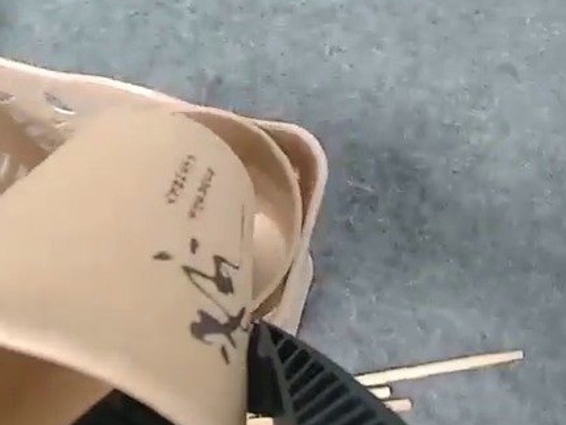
- What's the depth to the surface at (429, 11)?
- Seen from the camera, the surface at (429, 11) lies at a depth of 38.8 cm.
- Could you check which is nearer to the camera, the surface at (28, 345) or the surface at (392, 42)?
- In the depth comparison of the surface at (28, 345) and the surface at (392, 42), the closer one is the surface at (28, 345).
- In this photo, does the surface at (524, 196) lie less than 20 cm from the point the shot was taken from?
- no
- Which object, the surface at (400, 5) or the surface at (282, 363), has more distance to the camera?
- Of the surface at (400, 5) and the surface at (282, 363), the one farther from the camera is the surface at (400, 5).
- Between the surface at (363, 365) and the surface at (429, 11), what's the distance?
- A straight line from the surface at (363, 365) to the surface at (429, 11) would be 22.6 cm long.
- depth from camera for the surface at (363, 365)
- The surface at (363, 365) sits 32.3 cm from the camera.
